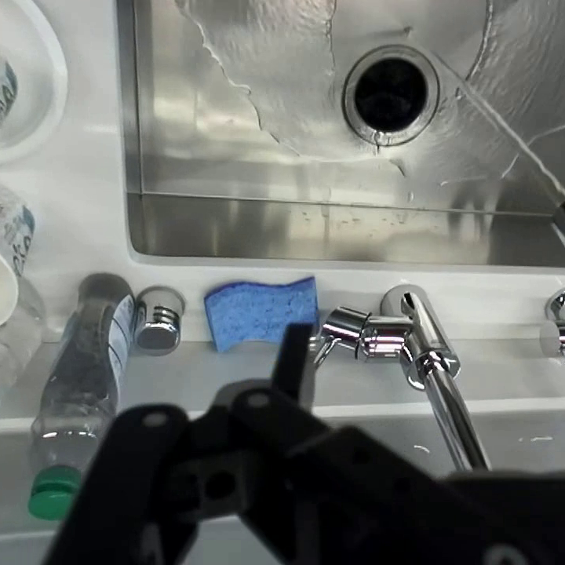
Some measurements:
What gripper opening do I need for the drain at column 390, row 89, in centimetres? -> 11.4cm
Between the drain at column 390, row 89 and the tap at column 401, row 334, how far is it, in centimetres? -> 30.3cm
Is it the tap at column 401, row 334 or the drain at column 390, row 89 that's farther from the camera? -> the drain
